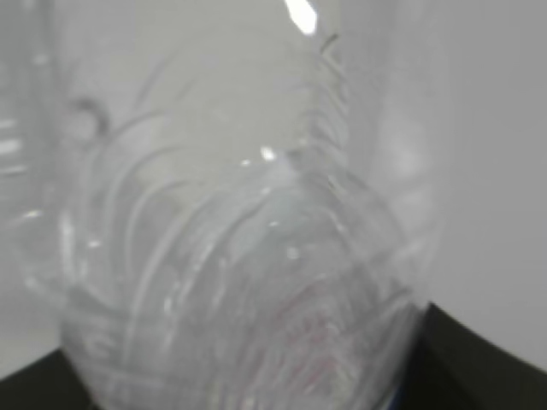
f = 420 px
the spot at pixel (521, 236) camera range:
29.0 centimeters
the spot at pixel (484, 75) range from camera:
32.3 centimeters
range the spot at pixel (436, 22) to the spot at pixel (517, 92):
8.5 centimeters
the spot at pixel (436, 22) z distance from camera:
34.1 centimeters
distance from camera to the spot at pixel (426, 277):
30.6 centimeters
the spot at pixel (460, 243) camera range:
30.5 centimeters
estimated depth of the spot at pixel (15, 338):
24.9 centimeters
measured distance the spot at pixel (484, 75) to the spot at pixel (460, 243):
13.0 centimeters
